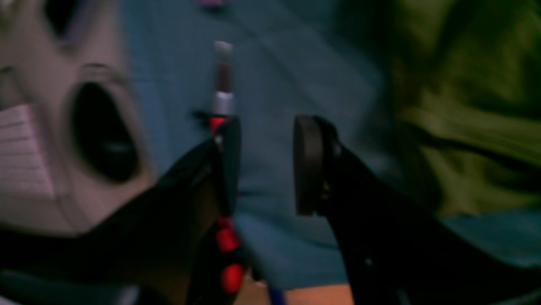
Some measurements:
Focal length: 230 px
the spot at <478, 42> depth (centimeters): 13.4
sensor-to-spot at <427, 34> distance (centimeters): 13.4
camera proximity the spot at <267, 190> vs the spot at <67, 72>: spot at <267, 190>
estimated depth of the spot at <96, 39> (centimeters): 23.8
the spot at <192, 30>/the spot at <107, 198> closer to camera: spot at <192, 30>
